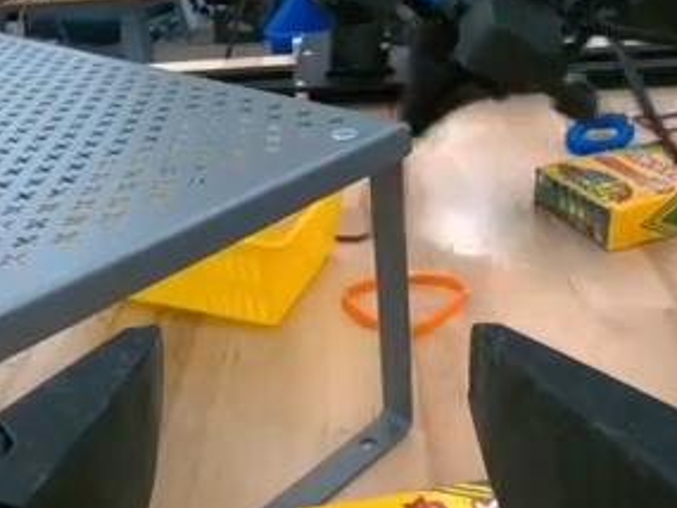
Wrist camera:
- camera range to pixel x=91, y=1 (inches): 74.2
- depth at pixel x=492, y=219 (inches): 19.9
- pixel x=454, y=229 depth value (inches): 19.5
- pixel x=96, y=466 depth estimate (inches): 2.9
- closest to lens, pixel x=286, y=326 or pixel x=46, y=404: pixel x=46, y=404
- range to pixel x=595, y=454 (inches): 3.1
